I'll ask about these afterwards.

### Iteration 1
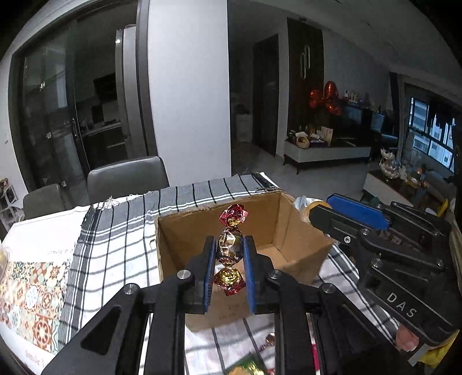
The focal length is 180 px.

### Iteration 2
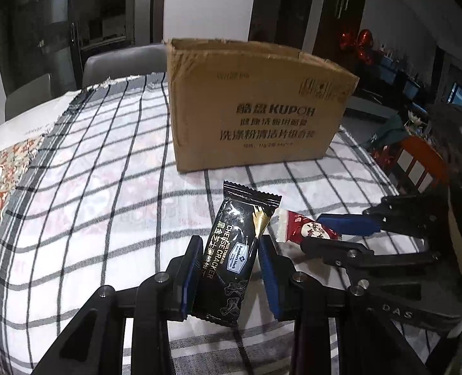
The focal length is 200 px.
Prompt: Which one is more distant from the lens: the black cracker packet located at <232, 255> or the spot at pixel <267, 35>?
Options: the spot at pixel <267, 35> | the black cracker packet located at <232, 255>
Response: the spot at pixel <267, 35>

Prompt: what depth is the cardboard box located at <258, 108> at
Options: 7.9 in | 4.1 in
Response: 7.9 in

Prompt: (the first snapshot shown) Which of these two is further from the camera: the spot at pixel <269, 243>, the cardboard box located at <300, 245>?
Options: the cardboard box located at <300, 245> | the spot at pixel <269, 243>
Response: the spot at pixel <269, 243>

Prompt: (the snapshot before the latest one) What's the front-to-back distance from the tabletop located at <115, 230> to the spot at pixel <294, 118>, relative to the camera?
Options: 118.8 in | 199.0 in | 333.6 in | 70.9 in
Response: 70.9 in

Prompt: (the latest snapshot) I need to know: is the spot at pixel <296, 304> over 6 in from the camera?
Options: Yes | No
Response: No

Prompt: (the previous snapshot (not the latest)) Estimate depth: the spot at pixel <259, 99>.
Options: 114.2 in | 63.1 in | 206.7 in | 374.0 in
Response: 114.2 in

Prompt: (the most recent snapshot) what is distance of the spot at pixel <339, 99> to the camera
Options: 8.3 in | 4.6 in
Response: 8.3 in

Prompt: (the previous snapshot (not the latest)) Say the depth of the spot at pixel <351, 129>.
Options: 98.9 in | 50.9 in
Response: 98.9 in

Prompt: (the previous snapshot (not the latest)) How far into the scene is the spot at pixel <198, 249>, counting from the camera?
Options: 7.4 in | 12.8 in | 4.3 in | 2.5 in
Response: 12.8 in

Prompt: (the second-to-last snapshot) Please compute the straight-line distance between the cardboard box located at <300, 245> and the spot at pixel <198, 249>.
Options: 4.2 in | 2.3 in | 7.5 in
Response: 7.5 in

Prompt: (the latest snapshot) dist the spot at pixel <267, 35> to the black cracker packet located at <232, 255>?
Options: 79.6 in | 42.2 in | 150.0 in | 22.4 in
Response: 150.0 in

